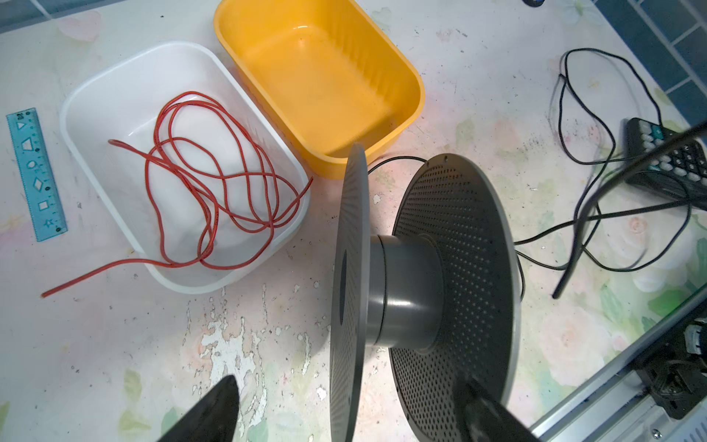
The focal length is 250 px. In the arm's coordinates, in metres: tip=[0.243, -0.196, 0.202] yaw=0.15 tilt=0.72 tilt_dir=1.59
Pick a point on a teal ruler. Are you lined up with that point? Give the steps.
Teal ruler: pixel (52, 215)
Spot straight below the gripper: (321, 334)
Gap right in the image ≈ -0.306 m
Gap up in the image ≈ 0.125 m
Image right, in the arm's axes = (cos(yaw), sin(yaw)) = (cos(0.15), sin(0.15)) = (0.989, 0.149)
Image up, in the arm's axes = (-sin(yaw), cos(yaw)) = (-0.149, 0.989)
Move = gap right × image right + gap up × image up = -0.306 × (0.989, 0.149) + 0.125 × (-0.149, 0.989) = (-0.321, 0.078) m
Goal = tip + move = (0.243, -0.196) + (-0.321, 0.078) = (-0.078, -0.118) m
Distance to move = √((-0.321)² + 0.078²) = 0.330 m
Lined up (within 0.02 m)? 0.330 ≥ 0.02, so no
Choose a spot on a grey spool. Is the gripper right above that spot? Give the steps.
Grey spool: pixel (425, 298)
Spot straight below the gripper: (321, 334)
Gap right in the image ≈ 0.062 m
Gap up in the image ≈ 0.032 m
Image right, in the arm's axes = (cos(yaw), sin(yaw)) = (cos(0.15), sin(0.15)) = (0.989, 0.149)
Image up, in the arm's axes = (-sin(yaw), cos(yaw)) = (-0.149, 0.989)
Move = gap right × image right + gap up × image up = 0.062 × (0.989, 0.149) + 0.032 × (-0.149, 0.989) = (0.057, 0.041) m
Goal = tip + move = (0.243, -0.196) + (0.057, 0.041) = (0.300, -0.155) m
Distance to move = √(0.057² + 0.041²) = 0.070 m
Lined up (within 0.02 m)? 0.070 ≥ 0.02, so no
